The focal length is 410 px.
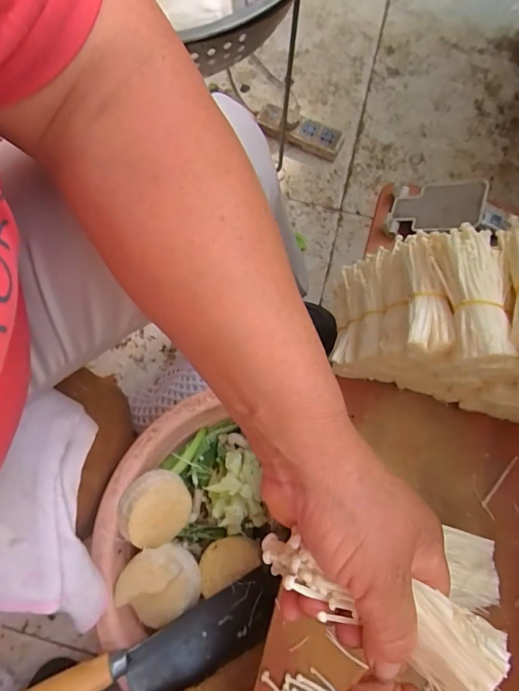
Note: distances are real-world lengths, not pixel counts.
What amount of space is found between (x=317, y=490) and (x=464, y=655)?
0.093 metres

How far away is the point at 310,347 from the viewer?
8.00 inches

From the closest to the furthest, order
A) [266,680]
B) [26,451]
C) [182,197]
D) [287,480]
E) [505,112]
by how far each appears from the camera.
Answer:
[182,197] → [287,480] → [266,680] → [26,451] → [505,112]

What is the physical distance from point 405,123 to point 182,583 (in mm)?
843

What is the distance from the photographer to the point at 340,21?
864 mm

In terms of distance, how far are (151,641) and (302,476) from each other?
369 millimetres

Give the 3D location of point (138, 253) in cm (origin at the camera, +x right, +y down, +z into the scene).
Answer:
(-5.8, -4.4, 19.7)

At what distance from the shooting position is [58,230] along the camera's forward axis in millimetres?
278

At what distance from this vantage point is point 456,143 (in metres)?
0.777

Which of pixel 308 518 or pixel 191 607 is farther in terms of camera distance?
pixel 191 607

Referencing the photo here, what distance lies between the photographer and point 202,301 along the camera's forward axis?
7.68 inches

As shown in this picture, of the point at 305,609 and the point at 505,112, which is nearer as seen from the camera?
the point at 305,609

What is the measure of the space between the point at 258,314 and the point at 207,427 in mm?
394

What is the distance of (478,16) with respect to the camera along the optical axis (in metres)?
0.829

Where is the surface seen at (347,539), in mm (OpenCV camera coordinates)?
(39, 87, 185)

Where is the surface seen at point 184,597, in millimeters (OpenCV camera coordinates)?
(-83, 280, 461)

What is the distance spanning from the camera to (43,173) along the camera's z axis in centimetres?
27.8

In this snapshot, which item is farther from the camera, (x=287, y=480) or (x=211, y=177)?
(x=287, y=480)

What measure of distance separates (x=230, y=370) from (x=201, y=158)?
0.099m

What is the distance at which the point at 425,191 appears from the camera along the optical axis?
45.5cm

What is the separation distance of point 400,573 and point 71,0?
261 mm

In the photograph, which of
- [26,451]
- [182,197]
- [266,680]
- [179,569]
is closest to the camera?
[182,197]

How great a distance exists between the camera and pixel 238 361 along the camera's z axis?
0.653ft
